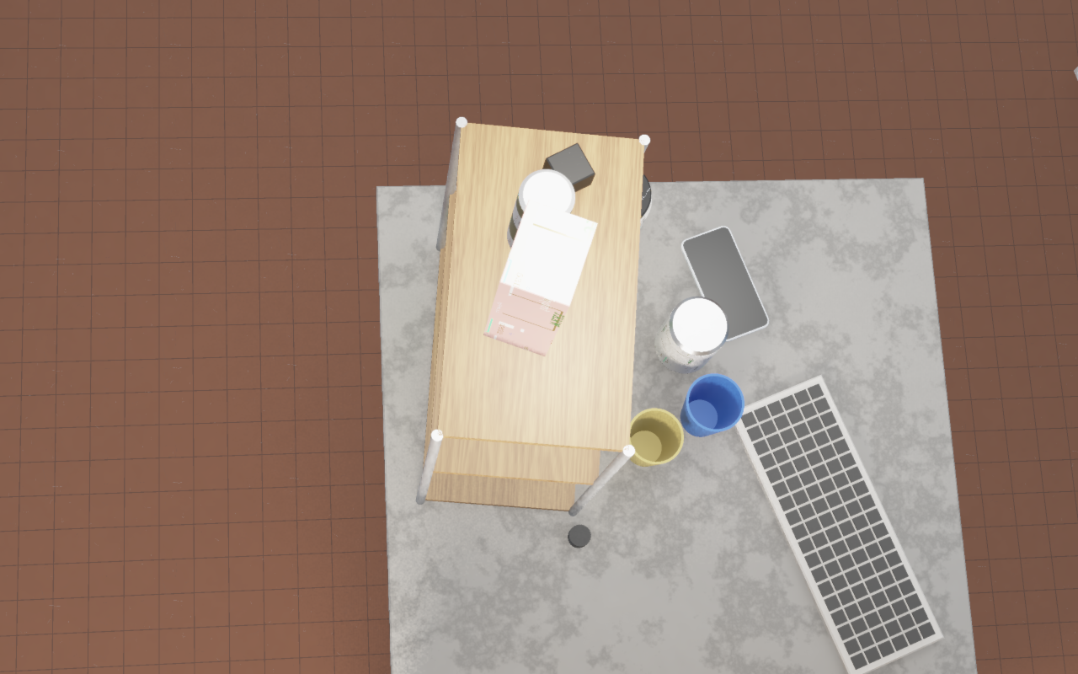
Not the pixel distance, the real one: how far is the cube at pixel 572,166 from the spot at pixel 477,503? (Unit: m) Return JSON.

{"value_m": 0.55}

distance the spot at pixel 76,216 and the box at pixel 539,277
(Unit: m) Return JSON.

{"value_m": 1.75}

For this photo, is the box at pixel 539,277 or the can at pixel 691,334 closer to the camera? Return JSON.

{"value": "box"}

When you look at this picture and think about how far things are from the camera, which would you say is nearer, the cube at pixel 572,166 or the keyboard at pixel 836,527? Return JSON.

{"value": "cube"}

